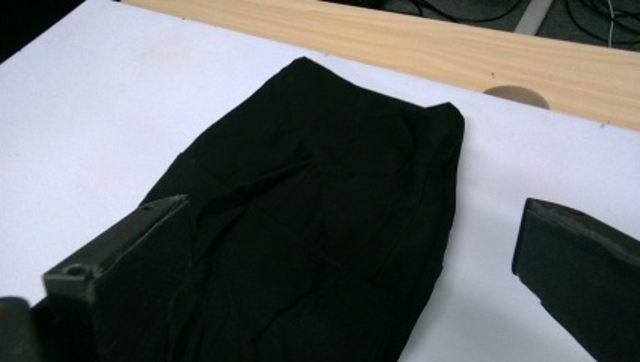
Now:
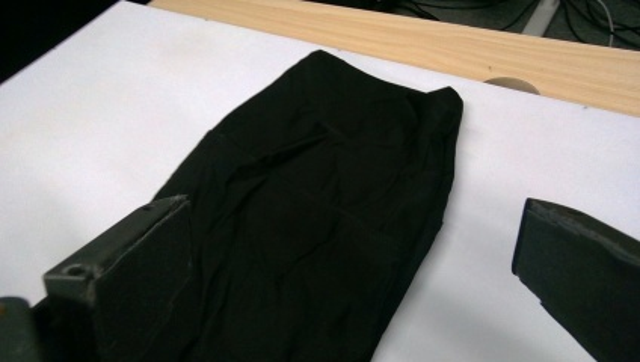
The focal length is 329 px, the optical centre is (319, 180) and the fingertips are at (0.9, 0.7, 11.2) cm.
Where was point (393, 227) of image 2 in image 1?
[387, 276]
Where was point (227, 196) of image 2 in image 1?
[198, 234]
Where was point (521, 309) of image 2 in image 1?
out of view
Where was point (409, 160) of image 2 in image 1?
[404, 193]
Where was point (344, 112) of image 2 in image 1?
[331, 131]
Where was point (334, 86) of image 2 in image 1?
[320, 100]
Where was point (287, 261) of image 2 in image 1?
[266, 315]
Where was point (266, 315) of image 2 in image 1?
out of view
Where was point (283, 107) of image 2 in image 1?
[262, 125]
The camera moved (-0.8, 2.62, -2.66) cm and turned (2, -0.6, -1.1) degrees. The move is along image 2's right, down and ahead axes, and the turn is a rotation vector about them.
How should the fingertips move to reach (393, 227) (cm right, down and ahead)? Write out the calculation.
In image 1: (387, 276)
Lens distortion: small
Without the rotation = (387, 276) rotated by (-2, 0.6, 1.1) degrees = (389, 290)
Parallax in y = 290 - 227 = 63 px
Pixels from centre = 290 - 180 = 110 px
Depth = (focal length · move down - pixels from centre · move ahead) / parallax = (329 · 2.62 - 110 · (-2.66)) / 63 = (861.98 - (-292.6)) / 63 = 1154.58 / 63 = 18.3 cm
Right of the camera = (x - centre x) · depth / focal length = (393 - 319) · 18.3 / 329 = 4.1 cm
Down from the camera = (y - centre y) · depth / focal length = (227 - 180) · 18.3 / 329 = 2.6 cm
From the fingertips = (right, down, depth) - fingertips = (4.1, 2.6, 18.3) - (0.9, 0.7, 11.2) = (3.2, 1.9, 7.1) cm
Is that point where the fingertips would close? no
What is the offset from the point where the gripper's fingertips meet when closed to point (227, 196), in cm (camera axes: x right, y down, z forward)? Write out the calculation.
In image 1: (198, 234)
Lens distortion: small
Without the rotation = (198, 234) rotated by (-2, 0.6, 1.1) degrees = (200, 243)
Parallax in y = 243 - 196 = 47 px
Pixels from centre = 243 - 180 = 63 px
Depth = (focal length · move down - pixels from centre · move ahead) / parallax = (329 · 2.62 - 63 · (-2.66)) / 47 = (861.98 - (-167.58)) / 47 = 1029.56 / 47 = 21.9 cm
Right of the camera = (x - centre x) · depth / focal length = (227 - 319) · 21.9 / 329 = -6.1 cm
Down from the camera = (y - centre y) · depth / focal length = (196 - 180) · 21.9 / 329 = 1.1 cm
From the fingertips = (right, down, depth) - fingertips = (-6.1, 1.1, 21.9) - (0.9, 0.7, 11.2) = (-7.0, 0.4, 10.7) cm
Is that point where the fingertips would close? no
